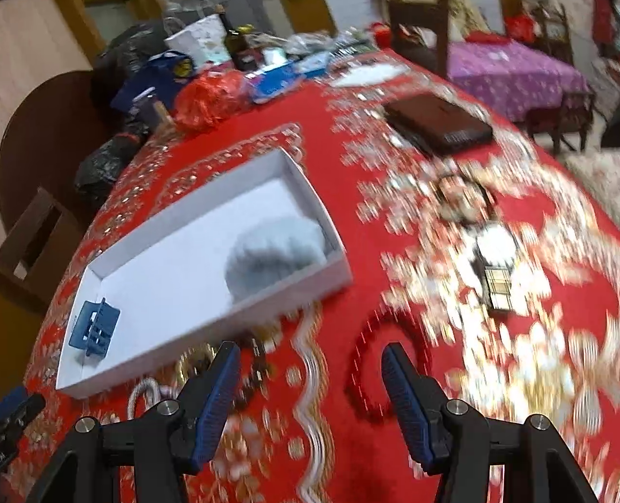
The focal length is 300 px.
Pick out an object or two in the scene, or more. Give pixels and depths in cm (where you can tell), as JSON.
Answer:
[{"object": "watch", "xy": [497, 278], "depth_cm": 17.5}, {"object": "tray", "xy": [216, 327], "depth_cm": 20.5}, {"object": "brown wallet", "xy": [439, 123], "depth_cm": 30.8}, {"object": "blurred red bead bracelet", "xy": [377, 365]}]

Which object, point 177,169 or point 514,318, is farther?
point 177,169

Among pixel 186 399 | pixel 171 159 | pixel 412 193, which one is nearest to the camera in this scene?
pixel 186 399

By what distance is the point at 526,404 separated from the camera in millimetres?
121

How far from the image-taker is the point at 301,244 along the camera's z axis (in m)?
0.21

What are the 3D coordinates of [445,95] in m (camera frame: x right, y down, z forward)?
(0.218, -0.258, 0.402)

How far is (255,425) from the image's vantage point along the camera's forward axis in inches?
6.74

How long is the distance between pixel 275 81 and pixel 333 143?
0.38 m

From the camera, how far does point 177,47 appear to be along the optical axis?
82.2cm

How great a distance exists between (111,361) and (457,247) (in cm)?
34.9

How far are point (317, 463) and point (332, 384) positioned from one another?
0.05 meters

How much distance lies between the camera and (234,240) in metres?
0.31

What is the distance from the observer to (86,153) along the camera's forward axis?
3.361ft

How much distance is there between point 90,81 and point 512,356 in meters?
1.83

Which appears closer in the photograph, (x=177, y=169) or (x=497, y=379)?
(x=497, y=379)

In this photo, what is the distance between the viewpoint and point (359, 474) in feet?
0.43

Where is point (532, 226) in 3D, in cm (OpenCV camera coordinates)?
(18.6, -2.5, 19.8)

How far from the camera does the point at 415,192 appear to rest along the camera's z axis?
0.27 m
